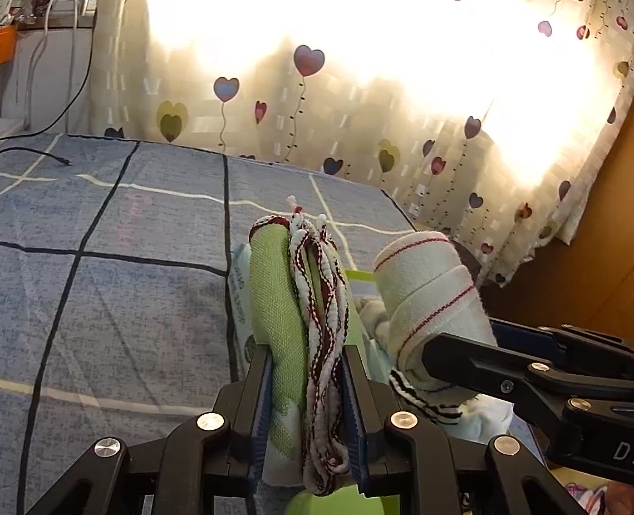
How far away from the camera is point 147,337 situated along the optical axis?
10.36 inches

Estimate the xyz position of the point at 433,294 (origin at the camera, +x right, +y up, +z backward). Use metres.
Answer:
(0.050, -0.015, -0.141)

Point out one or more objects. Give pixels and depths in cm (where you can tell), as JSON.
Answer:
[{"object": "rolled green cloth", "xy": [277, 307], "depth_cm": 12.1}, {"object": "backlit heart-print curtain", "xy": [360, 34], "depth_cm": 57.6}, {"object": "bed", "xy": [26, 313], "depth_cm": 21.9}, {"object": "black cable", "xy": [9, 148]}]

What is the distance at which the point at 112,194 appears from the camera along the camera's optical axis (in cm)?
39.0

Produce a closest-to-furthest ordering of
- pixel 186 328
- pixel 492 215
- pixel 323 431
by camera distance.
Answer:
pixel 323 431, pixel 186 328, pixel 492 215

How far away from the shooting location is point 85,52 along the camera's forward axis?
47.1cm

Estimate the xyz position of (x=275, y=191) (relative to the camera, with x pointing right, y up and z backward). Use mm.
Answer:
(-67, 106, -542)

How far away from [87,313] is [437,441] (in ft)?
0.970

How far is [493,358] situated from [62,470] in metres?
0.260

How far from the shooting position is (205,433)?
7.1cm

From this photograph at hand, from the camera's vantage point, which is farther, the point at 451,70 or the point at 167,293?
the point at 451,70

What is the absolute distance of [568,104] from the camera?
695 millimetres

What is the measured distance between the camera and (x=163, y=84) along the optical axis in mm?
508

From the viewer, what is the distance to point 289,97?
25.51 inches

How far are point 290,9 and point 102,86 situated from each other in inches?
14.60

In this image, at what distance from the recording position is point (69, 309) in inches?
9.67

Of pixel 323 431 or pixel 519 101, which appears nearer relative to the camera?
pixel 323 431

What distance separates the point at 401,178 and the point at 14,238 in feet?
2.471
